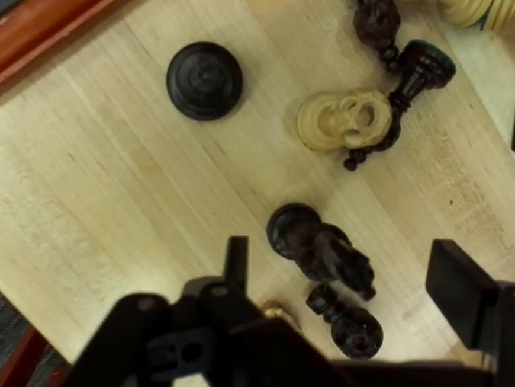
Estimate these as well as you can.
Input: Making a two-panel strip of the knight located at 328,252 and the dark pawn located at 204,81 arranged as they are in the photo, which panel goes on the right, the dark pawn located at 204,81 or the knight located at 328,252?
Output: The knight
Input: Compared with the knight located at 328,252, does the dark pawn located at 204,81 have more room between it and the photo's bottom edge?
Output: Yes
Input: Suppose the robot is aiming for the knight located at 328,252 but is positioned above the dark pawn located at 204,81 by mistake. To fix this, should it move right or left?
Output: Right
